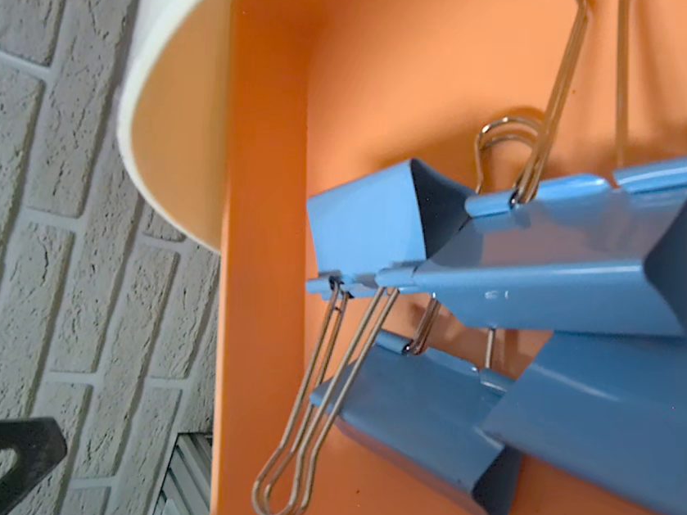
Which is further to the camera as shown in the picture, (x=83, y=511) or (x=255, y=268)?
(x=83, y=511)

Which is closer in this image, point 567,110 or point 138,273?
point 567,110

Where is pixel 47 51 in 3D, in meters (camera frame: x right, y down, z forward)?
(-0.227, -0.150, 0.534)

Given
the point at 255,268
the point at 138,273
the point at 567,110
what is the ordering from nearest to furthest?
1. the point at 567,110
2. the point at 255,268
3. the point at 138,273

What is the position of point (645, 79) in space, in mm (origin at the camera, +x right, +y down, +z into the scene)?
(56, -31, 96)

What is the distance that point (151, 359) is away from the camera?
2.121 ft

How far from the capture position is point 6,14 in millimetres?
516

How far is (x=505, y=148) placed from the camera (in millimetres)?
122

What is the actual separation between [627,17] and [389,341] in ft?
0.273

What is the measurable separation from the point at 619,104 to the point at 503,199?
28 mm

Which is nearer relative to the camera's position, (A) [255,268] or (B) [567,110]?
(B) [567,110]

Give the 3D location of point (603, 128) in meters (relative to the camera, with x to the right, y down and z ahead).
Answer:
(0.051, -0.024, 0.102)

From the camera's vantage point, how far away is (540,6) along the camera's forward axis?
11.6 cm

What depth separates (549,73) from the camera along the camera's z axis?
0.372 ft

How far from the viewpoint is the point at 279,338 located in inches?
6.74

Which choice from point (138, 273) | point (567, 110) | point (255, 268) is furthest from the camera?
point (138, 273)

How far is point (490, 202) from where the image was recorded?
114 mm

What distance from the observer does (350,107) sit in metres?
0.163

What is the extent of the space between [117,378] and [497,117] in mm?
592

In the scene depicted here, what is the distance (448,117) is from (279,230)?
6.3 centimetres

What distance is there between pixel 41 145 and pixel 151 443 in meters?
0.310

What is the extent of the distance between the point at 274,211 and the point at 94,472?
0.582 m

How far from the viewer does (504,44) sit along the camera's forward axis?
0.404 ft
